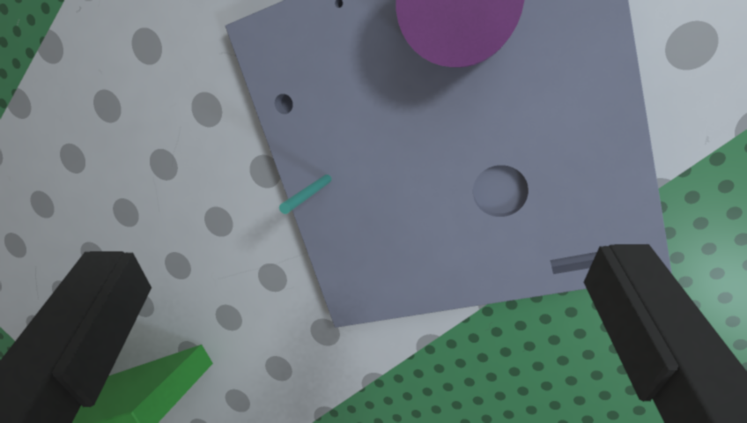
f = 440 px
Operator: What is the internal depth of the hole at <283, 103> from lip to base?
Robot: approx. 0.3 inches
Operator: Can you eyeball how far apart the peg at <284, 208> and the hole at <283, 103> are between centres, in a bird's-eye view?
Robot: approx. 1.8 inches
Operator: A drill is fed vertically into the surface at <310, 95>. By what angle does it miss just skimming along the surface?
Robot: approx. 90 deg
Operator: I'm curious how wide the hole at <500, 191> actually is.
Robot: approx. 1.0 inches
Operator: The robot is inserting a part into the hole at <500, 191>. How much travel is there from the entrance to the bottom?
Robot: approx. 0.2 inches
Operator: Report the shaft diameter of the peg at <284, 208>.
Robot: approx. 0.2 inches
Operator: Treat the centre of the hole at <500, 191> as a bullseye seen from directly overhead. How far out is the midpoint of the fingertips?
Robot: approx. 1.5 inches
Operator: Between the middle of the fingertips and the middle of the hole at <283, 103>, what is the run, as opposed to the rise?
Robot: approx. 3.3 inches
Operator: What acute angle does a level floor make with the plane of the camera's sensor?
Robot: approx. 22 deg
